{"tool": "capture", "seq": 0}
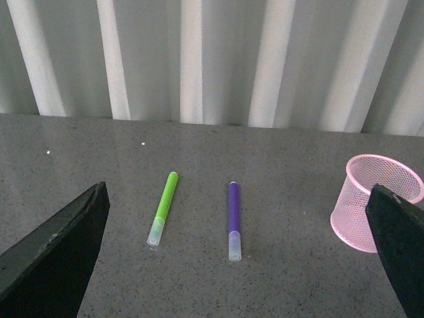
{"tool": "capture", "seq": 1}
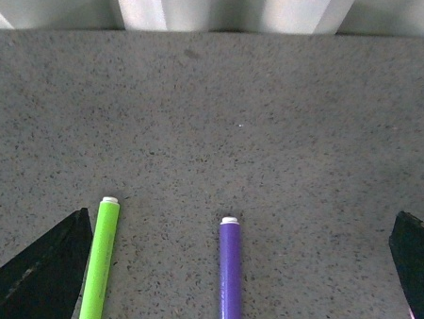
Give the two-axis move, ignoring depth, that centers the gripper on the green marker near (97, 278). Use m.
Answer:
Left 0.087 metres; down 0.152 metres.
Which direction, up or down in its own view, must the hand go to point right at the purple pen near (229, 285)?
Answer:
Down.
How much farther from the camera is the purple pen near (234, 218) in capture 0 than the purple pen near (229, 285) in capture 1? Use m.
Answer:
0.172 metres.
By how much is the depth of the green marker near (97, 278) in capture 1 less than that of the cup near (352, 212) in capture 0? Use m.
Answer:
0.128 metres.
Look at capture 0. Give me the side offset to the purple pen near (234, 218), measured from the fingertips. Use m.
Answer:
Right 0.032 metres.
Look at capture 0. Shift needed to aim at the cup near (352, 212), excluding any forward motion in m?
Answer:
Right 0.177 metres; down 0.223 metres.
